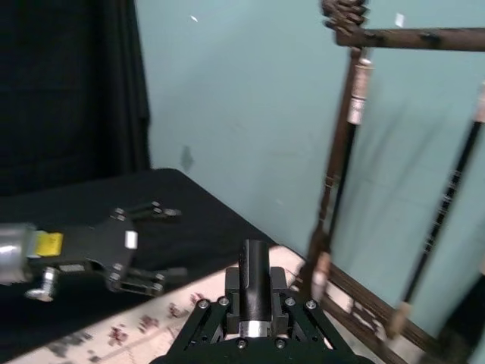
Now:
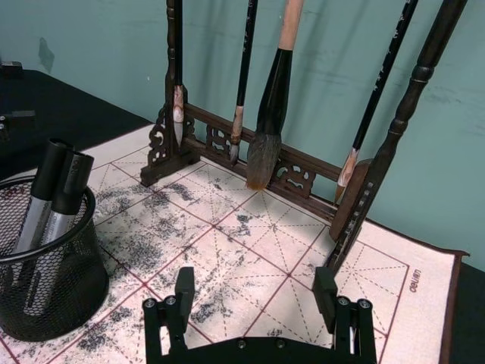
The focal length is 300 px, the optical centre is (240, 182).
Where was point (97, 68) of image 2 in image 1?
[230, 180]
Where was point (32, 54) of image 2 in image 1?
[177, 156]
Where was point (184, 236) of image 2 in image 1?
out of view
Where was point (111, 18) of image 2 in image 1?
[252, 143]
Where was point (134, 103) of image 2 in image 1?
[260, 219]
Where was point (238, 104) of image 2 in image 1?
[404, 300]
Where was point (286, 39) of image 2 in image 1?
out of view
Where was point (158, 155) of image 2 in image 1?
hidden
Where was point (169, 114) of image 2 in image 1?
[308, 271]
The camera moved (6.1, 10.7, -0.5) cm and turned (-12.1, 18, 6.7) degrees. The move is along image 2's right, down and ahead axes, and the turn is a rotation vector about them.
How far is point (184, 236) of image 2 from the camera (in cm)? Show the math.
In image 1: out of view, so can't triangulate
Depth ~ 32.8 cm
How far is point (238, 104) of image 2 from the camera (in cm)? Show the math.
In image 1: (404, 300)
Lens distortion: small
Corrected for the turn = (404, 300) rotated by (12.1, -18, -6.7) degrees = (299, 211)
Shift in y = 211 - 104 = 107 px
Pixels from centre = 211 - 182 = 29 px
Depth = (focal length * move down - pixels from centre * move ahead) / shift = (300 * 10.7 - 29 * (-0.5)) / 107 = (3210 - (-14.5)) / 107 = 3224.5 / 107 = 30.1 cm
